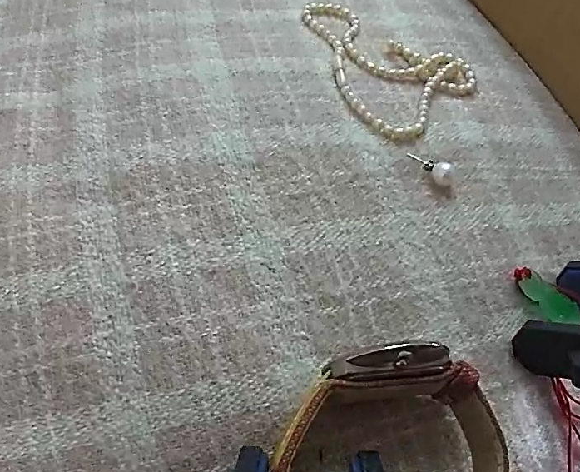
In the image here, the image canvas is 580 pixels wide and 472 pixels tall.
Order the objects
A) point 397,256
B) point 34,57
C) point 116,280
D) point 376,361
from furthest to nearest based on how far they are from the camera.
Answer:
point 34,57, point 397,256, point 116,280, point 376,361

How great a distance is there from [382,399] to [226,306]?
0.048 meters

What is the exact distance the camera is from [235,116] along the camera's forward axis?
0.173 m

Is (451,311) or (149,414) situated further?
(451,311)

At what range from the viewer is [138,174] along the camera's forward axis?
15.3cm

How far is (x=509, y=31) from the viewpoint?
0.245m

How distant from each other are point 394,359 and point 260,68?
12.6 cm

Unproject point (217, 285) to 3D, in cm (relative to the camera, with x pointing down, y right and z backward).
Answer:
(1.3, -2.0, -13.8)

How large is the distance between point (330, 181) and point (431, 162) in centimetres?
4.0

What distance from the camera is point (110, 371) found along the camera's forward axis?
0.392 feet

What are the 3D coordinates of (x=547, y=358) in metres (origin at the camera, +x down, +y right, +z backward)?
(0.034, 0.078, -0.139)

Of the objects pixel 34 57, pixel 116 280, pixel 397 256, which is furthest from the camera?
pixel 34 57

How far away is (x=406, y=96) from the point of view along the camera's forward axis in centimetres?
20.0

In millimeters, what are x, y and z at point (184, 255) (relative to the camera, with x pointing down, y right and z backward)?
(5, -29, -141)

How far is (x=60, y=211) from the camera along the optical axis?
0.465 feet

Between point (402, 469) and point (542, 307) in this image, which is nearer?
point (402, 469)

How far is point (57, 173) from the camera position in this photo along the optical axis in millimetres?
148

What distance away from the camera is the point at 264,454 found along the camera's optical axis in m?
0.107

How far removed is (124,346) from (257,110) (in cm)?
9.4

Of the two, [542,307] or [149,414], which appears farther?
[542,307]

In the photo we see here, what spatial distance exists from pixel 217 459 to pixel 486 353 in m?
0.085

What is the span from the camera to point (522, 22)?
0.233 meters

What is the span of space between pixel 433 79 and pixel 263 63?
7.0cm
